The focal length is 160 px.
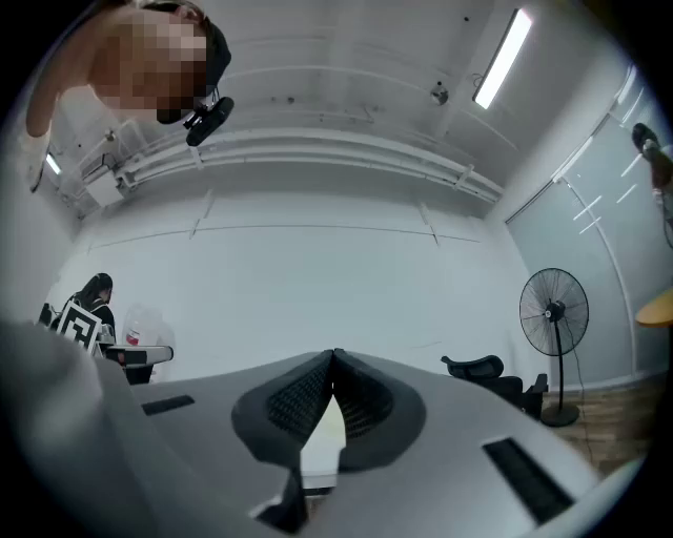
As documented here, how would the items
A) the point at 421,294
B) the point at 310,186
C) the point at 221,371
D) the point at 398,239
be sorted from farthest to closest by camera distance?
the point at 310,186
the point at 398,239
the point at 421,294
the point at 221,371

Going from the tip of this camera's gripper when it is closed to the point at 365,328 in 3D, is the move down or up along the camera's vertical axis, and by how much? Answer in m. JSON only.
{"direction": "down", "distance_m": 0.353}

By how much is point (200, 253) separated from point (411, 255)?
184.6 centimetres

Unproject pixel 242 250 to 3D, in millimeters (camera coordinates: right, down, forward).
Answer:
(-748, -150, 1157)

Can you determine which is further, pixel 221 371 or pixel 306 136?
pixel 306 136

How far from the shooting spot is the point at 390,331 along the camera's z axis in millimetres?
1054

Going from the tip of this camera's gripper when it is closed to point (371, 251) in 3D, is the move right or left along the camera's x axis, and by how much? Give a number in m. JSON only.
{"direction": "right", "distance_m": 0.311}

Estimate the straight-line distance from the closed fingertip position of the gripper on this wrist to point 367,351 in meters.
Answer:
1.02

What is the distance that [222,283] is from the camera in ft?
3.34

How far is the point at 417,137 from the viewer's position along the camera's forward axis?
1.48m

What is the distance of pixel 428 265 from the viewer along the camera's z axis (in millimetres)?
1362

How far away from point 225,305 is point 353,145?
1733 millimetres

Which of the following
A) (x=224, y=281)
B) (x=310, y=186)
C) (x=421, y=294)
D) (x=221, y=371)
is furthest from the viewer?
(x=310, y=186)

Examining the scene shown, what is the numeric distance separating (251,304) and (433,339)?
1.36 metres

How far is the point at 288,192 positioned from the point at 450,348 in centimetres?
207.0

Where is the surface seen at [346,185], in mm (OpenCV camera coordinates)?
(119, -970, 1706)

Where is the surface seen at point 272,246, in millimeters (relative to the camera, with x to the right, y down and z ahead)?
(-506, -184, 1216)

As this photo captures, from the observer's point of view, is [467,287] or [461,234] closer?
[467,287]

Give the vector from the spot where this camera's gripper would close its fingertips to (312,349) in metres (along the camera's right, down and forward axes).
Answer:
(-0.141, 0.455, 0.834)

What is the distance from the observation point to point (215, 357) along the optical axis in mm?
799

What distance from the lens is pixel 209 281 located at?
1005 millimetres

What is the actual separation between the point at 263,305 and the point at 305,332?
0.34 m

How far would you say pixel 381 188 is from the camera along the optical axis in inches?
70.35

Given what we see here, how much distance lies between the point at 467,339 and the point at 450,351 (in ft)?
0.77

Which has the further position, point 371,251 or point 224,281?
point 371,251

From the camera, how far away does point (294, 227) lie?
132.8 cm

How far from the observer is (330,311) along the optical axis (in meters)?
1.06
